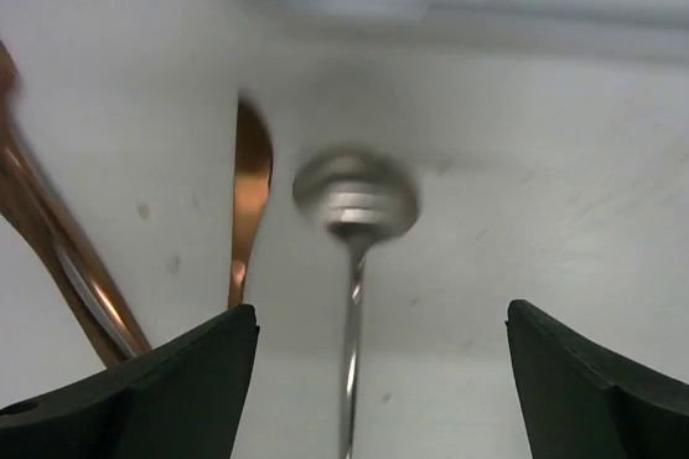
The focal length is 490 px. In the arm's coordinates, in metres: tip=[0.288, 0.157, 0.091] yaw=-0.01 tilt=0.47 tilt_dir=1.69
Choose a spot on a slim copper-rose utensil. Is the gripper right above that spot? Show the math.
Slim copper-rose utensil: pixel (254, 147)
Where the gripper would land: (397, 231)
Offset right in the picture: about -0.059 m
Offset up in the picture: about 0.035 m
Picture right, in the arm's axes = (cos(yaw), sin(yaw)) = (cos(-0.01), sin(-0.01)) = (1.000, -0.010)
Picture up, in the arm's axes = (-sin(yaw), cos(yaw)) = (0.010, 1.000)
Move = offset right * picture right + offset up * picture up = -0.059 * (1.000, -0.010) + 0.035 * (0.010, 1.000) = (-0.059, 0.036) m
New position = tip + move = (0.288, 0.157) + (-0.059, 0.036) = (0.229, 0.193) m
Length of the move = sqrt((-0.059)^2 + 0.036^2) = 0.069 m
Lined up (within 0.02 m)? 0.069 >= 0.02, so no
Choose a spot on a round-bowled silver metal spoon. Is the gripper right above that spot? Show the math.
Round-bowled silver metal spoon: pixel (353, 190)
Where the gripper would land: (397, 231)
Offset right in the picture: about -0.018 m
Offset up in the picture: about 0.017 m
Picture right, in the arm's axes = (cos(yaw), sin(yaw)) = (cos(-0.01), sin(-0.01)) = (1.000, -0.010)
Picture up, in the arm's axes = (-sin(yaw), cos(yaw)) = (0.010, 1.000)
Move = offset right * picture right + offset up * picture up = -0.018 * (1.000, -0.010) + 0.017 * (0.010, 1.000) = (-0.018, 0.017) m
New position = tip + move = (0.288, 0.157) + (-0.018, 0.017) = (0.270, 0.174) m
Length of the move = sqrt((-0.018)^2 + 0.017^2) = 0.025 m
Lined up (within 0.02 m)? 0.025 >= 0.02, so no
